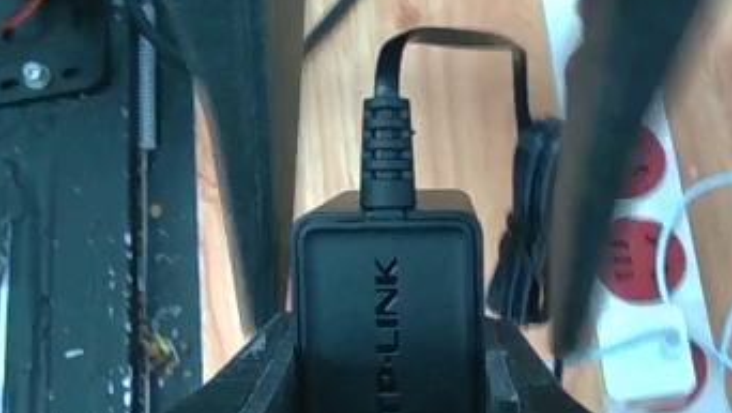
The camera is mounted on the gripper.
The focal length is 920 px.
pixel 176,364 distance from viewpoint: 0.441 m
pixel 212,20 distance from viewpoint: 0.125 m
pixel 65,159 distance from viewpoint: 0.486 m
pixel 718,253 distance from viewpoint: 0.398 m
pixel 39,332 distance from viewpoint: 0.454 m
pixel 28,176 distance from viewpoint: 0.485 m
